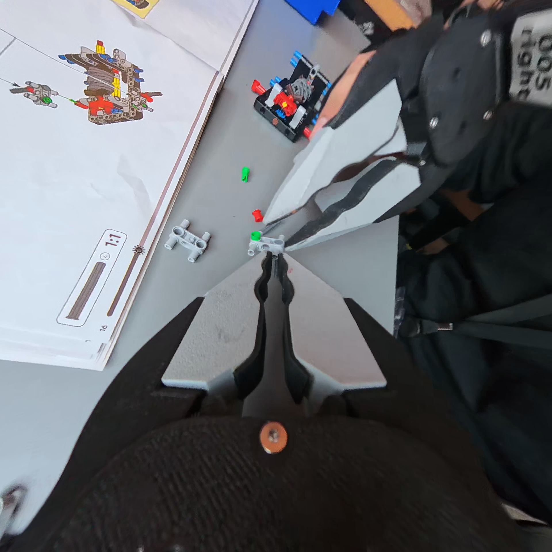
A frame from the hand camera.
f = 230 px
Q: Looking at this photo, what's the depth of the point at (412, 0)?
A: Approximately 56.2 cm
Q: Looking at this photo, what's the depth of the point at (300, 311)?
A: Approximately 8.8 cm
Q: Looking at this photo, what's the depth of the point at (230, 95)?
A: Approximately 23.4 cm
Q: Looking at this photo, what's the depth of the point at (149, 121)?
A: Approximately 16.8 cm
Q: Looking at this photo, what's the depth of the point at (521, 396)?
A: Approximately 21.4 cm
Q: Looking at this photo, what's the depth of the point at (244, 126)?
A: Approximately 22.8 cm
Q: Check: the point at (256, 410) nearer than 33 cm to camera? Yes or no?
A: Yes
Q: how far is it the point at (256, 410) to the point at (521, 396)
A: Approximately 25.1 cm
